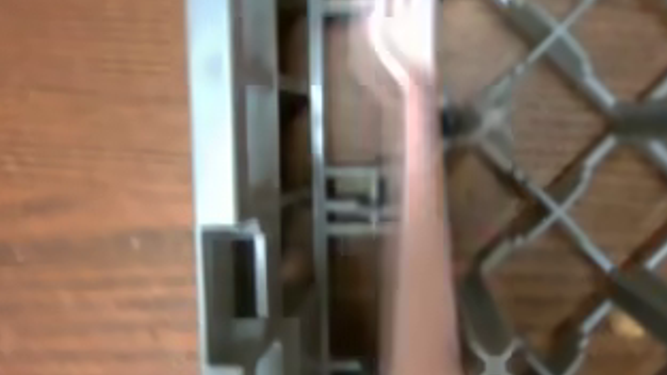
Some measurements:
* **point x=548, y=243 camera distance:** 23.2 centimeters
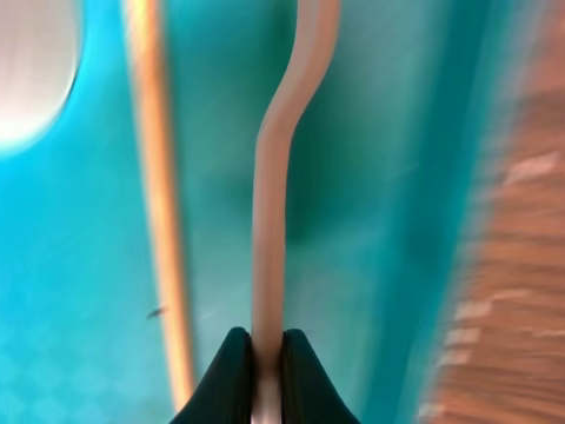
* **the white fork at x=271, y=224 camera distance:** 11.4 centimeters
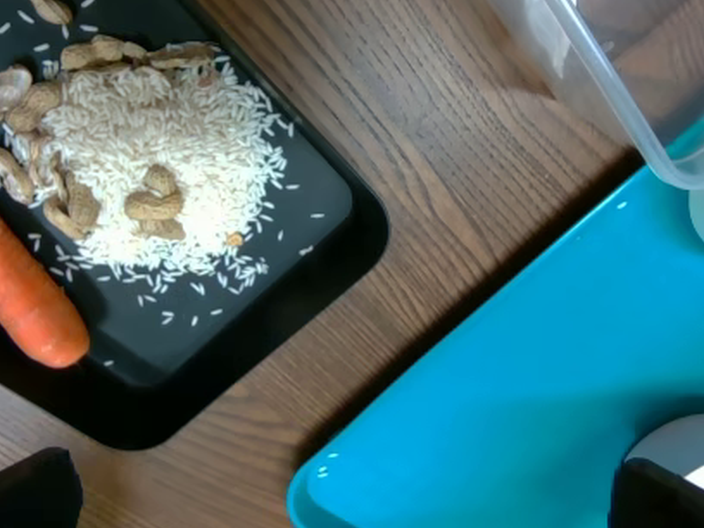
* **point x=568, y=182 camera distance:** 30.0 centimeters
